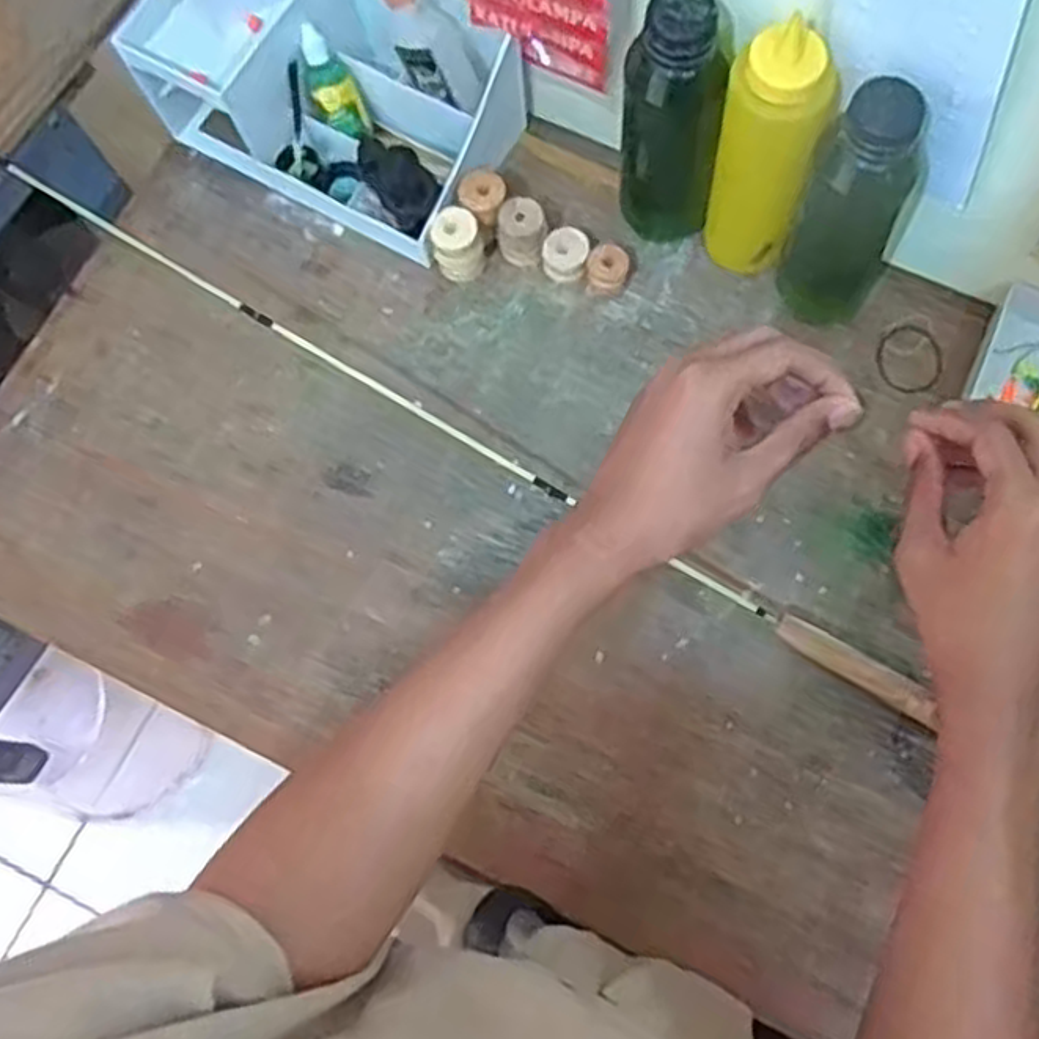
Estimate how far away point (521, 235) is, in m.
0.69
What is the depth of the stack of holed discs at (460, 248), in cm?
70.1
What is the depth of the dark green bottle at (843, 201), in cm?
62.1
